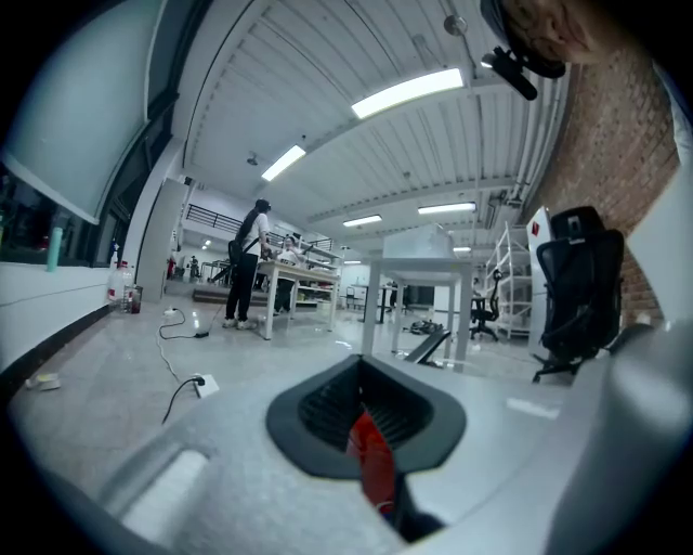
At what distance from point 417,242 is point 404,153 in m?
2.109

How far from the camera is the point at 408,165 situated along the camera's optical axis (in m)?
2.388

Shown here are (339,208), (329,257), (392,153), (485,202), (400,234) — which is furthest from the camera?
(329,257)

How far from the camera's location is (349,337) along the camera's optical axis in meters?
1.884

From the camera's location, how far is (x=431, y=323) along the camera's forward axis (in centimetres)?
245.1

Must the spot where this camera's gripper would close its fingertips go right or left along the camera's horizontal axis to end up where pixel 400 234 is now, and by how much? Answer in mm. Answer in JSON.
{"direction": "right", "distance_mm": 316}

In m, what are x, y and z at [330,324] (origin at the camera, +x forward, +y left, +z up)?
(2.050, 0.295, -0.642)

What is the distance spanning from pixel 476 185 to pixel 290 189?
373.8cm

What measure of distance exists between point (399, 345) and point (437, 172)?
2.841 metres

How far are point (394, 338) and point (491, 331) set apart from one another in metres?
1.908

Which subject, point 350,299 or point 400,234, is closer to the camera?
point 400,234

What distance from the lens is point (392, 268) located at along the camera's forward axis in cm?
86.4

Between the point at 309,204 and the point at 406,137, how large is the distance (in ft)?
9.391

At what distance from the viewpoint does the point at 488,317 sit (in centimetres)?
205.1

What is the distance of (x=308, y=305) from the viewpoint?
14.457ft

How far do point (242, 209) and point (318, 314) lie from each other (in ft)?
17.066

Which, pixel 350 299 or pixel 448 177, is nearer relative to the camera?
pixel 448 177

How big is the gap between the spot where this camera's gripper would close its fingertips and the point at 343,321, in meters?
2.951

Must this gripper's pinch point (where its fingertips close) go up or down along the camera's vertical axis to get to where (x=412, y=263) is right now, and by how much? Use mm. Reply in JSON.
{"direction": "up", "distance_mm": 111}

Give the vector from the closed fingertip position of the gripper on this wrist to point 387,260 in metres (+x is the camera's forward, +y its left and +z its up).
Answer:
(0.763, -0.173, 0.131)

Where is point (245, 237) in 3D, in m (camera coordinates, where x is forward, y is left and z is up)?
(1.467, 1.102, 0.378)

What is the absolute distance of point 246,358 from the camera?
90.9cm

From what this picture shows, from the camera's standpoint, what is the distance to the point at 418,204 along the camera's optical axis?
347.2 centimetres

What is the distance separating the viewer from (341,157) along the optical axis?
2403 mm

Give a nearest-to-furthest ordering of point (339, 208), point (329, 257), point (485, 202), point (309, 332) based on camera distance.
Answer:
point (309, 332)
point (485, 202)
point (339, 208)
point (329, 257)

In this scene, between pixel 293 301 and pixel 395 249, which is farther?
pixel 293 301

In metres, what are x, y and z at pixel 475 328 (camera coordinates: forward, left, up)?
(2.206, -1.963, -0.869)
